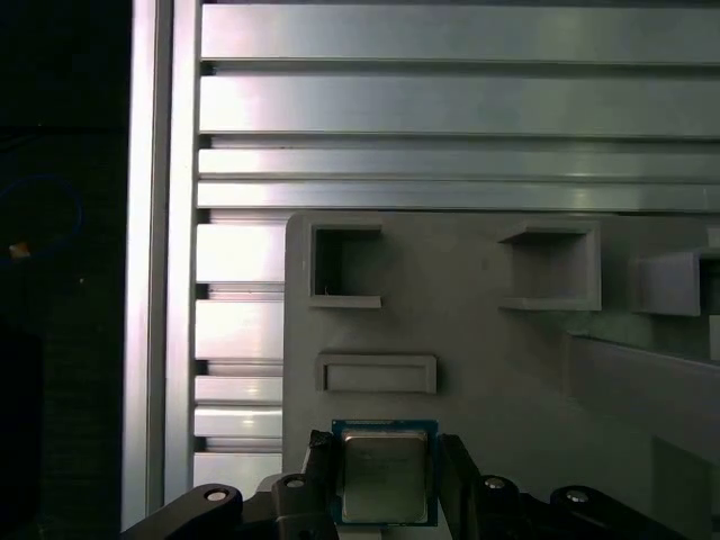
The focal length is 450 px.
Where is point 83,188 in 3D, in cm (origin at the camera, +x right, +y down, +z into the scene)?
(-68.7, -22.4, 110.5)

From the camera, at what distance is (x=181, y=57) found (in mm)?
238

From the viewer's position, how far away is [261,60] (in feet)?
0.782

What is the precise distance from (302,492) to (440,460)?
52mm

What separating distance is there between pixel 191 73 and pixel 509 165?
0.579 ft

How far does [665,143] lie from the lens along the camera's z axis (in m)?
0.235

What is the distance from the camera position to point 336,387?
0.216 m

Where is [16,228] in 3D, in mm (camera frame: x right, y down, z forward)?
(-854, -123, 1101)

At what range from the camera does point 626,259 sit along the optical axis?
227 millimetres

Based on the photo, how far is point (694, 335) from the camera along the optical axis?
0.743 feet

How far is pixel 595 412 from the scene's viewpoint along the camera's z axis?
0.736ft

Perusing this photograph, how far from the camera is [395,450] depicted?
0.148 m

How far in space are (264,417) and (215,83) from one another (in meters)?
0.180

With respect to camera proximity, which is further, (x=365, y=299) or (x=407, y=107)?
(x=407, y=107)

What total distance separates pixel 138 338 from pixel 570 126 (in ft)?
0.834

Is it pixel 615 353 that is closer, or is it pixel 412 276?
pixel 615 353

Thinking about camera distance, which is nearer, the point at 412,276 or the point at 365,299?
the point at 365,299

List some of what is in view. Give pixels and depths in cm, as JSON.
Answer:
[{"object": "small flat square silvery-grey cpu", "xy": [383, 474], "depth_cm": 14.8}]
